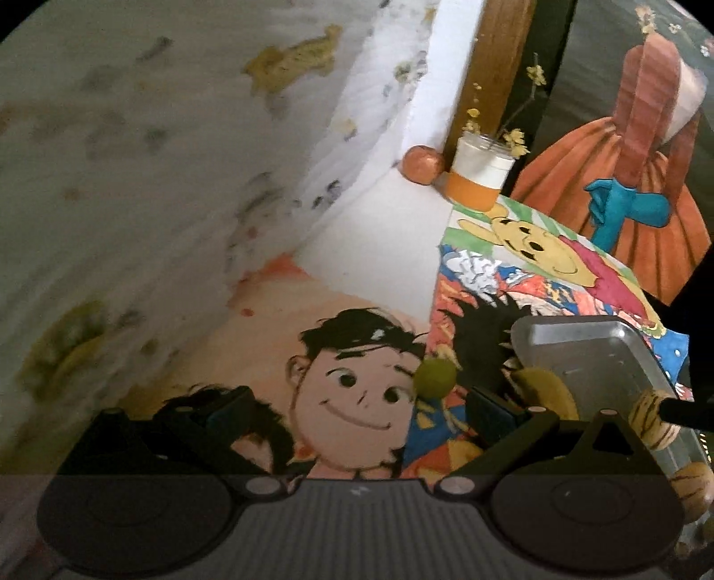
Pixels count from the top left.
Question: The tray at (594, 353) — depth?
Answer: Roughly 26.1 cm

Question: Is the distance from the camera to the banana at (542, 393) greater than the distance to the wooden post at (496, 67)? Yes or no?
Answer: No

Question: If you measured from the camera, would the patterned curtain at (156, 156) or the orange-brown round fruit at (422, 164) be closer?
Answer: The patterned curtain

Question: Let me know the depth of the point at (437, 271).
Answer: Roughly 30.8 cm

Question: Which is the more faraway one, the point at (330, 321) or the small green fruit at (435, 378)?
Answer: The point at (330, 321)

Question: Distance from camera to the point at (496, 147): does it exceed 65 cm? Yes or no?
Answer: No

